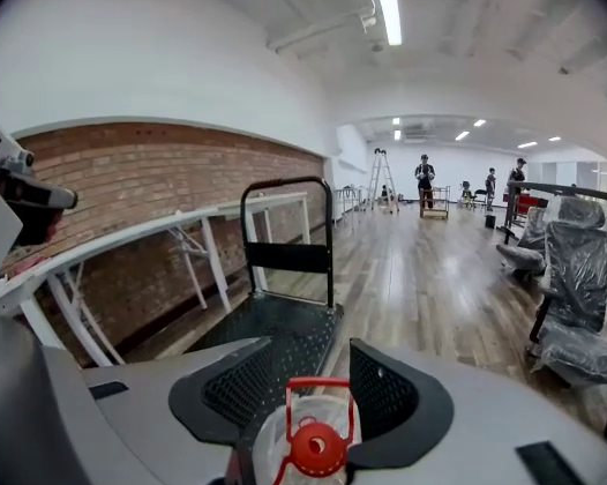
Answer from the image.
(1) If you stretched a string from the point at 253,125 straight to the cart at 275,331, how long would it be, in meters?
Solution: 1.84 metres.
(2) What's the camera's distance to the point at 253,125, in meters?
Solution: 1.57 metres.
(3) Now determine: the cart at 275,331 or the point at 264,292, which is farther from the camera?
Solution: The point at 264,292.
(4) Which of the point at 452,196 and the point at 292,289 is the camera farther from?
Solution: The point at 452,196.
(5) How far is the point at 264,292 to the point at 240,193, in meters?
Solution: 1.10 metres.
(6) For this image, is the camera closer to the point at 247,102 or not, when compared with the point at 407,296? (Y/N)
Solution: N.
